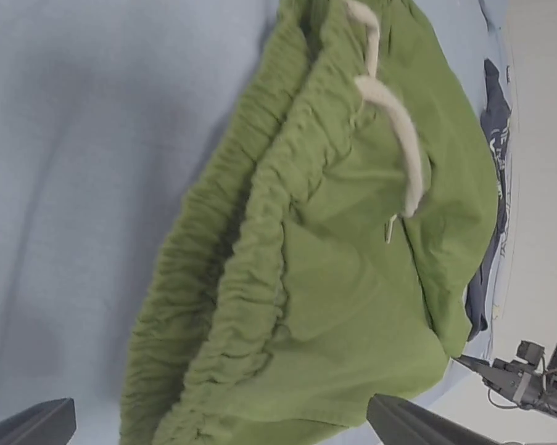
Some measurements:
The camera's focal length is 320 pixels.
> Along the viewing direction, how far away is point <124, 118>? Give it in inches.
The z-distance from the camera to point <124, 118> is 3.9 inches.
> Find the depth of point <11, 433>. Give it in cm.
Relative to the camera, point <11, 433> sits at a depth of 4.8 centimetres.
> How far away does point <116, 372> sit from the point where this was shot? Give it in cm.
Looking through the camera, point <116, 372> is about 9.8 centimetres away.
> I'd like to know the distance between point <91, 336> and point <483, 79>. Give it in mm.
The distance separating point <91, 336> and point <483, 79> is roughly 848 millimetres.
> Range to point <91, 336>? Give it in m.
Point <91, 336> lies at roughly 0.091 metres from the camera.
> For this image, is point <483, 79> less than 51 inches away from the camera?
yes
